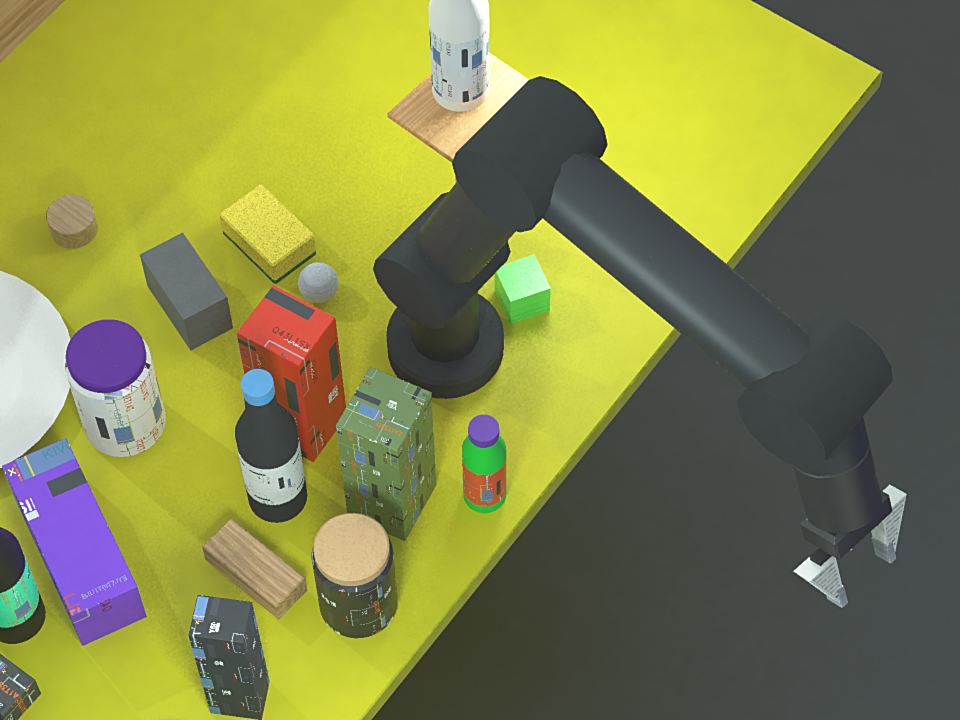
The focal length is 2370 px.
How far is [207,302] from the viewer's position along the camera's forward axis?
2.446 m

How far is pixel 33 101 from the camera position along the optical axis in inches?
104.54

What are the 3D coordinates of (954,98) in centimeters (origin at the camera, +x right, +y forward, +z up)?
(70.3, 351.6, 38.8)

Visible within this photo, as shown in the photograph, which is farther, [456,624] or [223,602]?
[456,624]

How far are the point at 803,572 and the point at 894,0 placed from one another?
166.8cm

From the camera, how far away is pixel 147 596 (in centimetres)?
234.7

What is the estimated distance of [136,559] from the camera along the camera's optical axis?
2.368 metres

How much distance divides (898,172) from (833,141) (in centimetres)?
83.5

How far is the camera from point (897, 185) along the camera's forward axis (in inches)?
135.36

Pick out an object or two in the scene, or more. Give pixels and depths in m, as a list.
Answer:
- jar (115,388): 2.309 m

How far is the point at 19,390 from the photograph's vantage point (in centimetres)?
246.2

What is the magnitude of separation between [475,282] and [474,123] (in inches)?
6.35

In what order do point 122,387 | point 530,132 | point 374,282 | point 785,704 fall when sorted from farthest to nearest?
1. point 785,704
2. point 374,282
3. point 122,387
4. point 530,132

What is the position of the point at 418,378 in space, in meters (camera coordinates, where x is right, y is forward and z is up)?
(-0.063, 2.432, -0.019)

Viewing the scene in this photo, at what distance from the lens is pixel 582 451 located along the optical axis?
2442 mm

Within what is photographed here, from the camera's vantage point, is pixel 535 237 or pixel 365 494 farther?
pixel 535 237

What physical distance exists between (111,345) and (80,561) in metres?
0.213

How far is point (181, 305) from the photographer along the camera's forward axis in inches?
96.23
